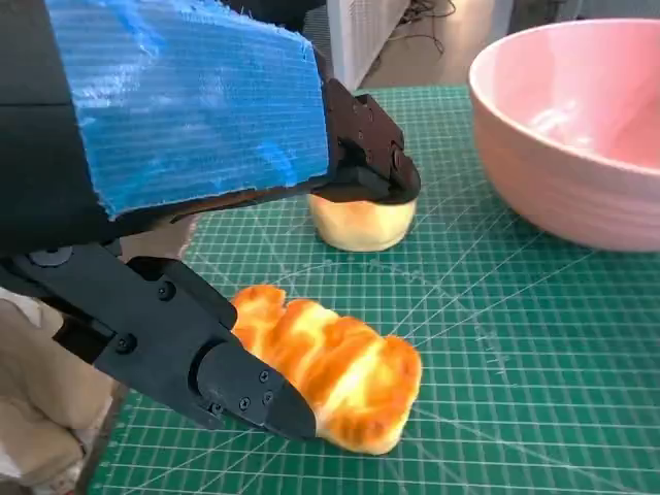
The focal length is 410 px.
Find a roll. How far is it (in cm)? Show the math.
Position in the image: (361, 219)
Endpoints: (314, 222), (409, 226)
Size in the image = √((409 - 314)² + (226 - 222)²) = 95 px
Actual size ≈ 6.7 cm
Distance = focal length × actual size / size in the image = 410 × 6.7 / 95 = 28.9 cm
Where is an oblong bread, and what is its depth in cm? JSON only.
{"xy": [330, 365], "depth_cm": 18.2}
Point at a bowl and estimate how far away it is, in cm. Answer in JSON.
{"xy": [578, 134], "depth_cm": 33.4}
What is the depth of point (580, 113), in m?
0.330
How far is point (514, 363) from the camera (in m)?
0.223
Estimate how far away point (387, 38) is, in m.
2.192
